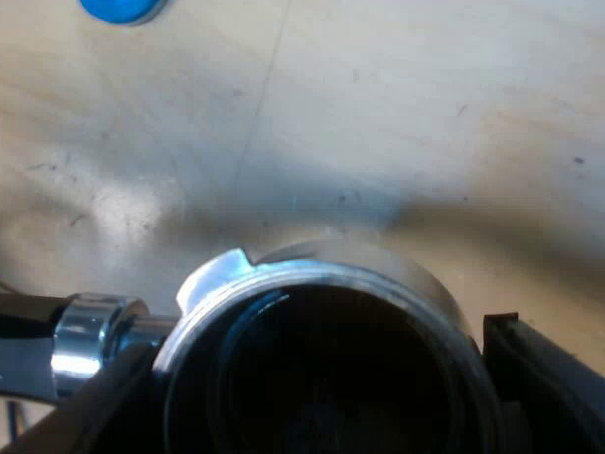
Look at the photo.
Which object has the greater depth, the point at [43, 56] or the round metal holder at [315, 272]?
point at [43, 56]

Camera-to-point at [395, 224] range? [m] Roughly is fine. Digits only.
0.28

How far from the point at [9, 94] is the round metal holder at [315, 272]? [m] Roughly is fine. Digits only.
0.29

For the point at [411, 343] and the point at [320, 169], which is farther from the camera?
point at [320, 169]

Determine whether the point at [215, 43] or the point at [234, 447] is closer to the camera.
point at [234, 447]

